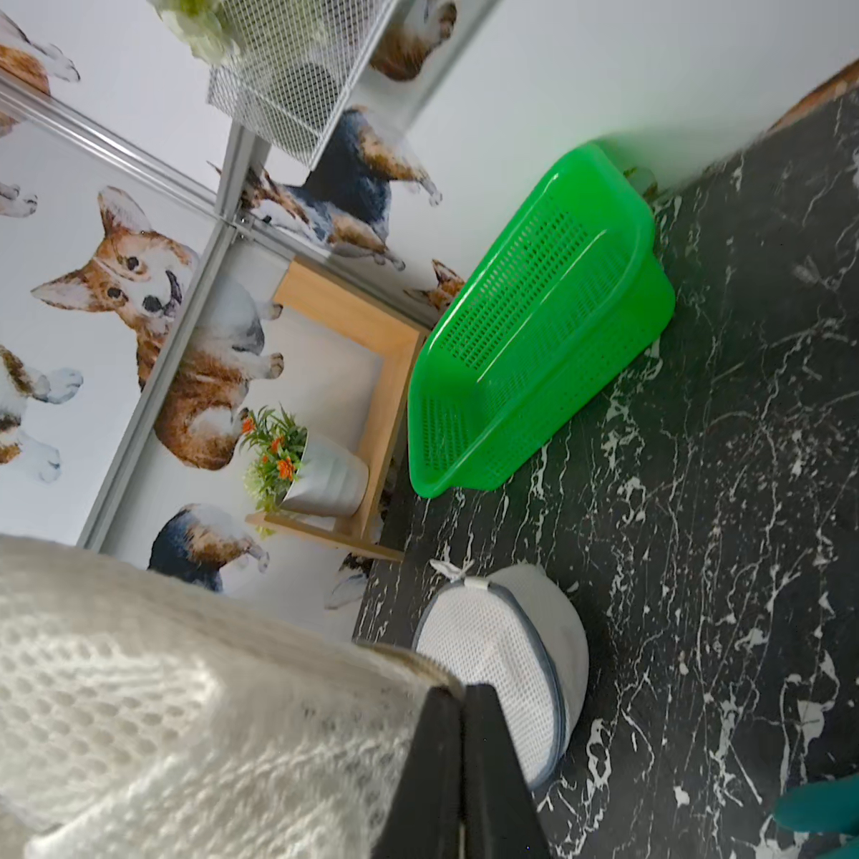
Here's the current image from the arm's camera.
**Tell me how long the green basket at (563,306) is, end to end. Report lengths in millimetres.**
382

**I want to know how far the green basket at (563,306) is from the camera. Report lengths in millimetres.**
624

